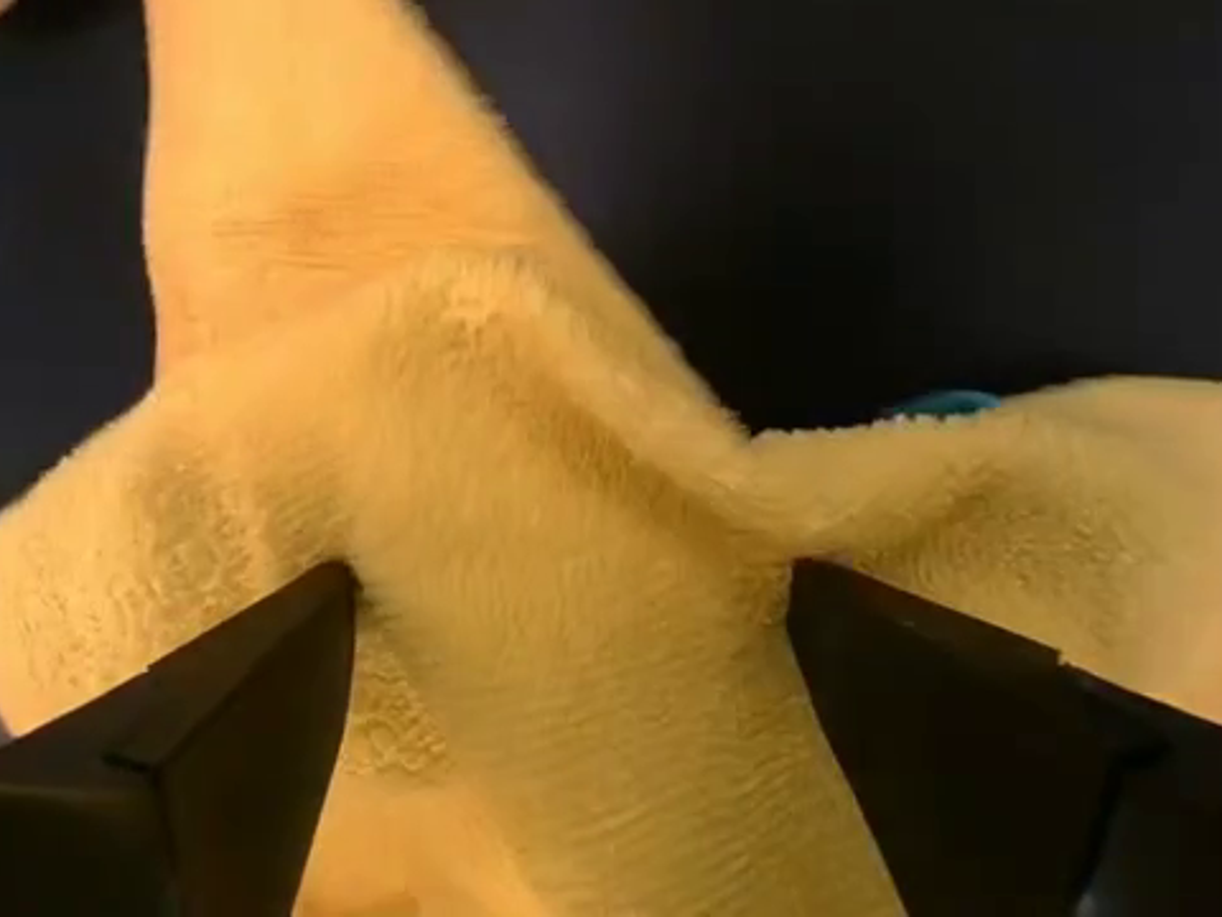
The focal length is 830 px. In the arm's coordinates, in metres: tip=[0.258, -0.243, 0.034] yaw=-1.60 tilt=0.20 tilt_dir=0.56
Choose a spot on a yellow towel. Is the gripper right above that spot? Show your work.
Yellow towel: pixel (512, 510)
Where the gripper would land: (569, 610)
Offset right in the image ~ -0.007 m
Offset up in the image ~ 0.014 m
Image right, in the arm's axes = (cos(yaw), sin(yaw)) = (cos(-1.60), sin(-1.60)) = (-0.029, -1.000)
Image up, in the arm's axes = (-sin(yaw), cos(yaw)) = (1.000, -0.029)
Move = offset right * image right + offset up * image up = -0.007 * (-0.029, -1.000) + 0.014 * (1.000, -0.029) = (0.014, 0.007) m
New position = tip + move = (0.258, -0.243) + (0.014, 0.007) = (0.272, -0.236) m
Distance to move = sqrt(0.014**2 + 0.007**2) = 0.016 m
Lined up (within 0.02 m)? 0.016 < 0.02, so yes
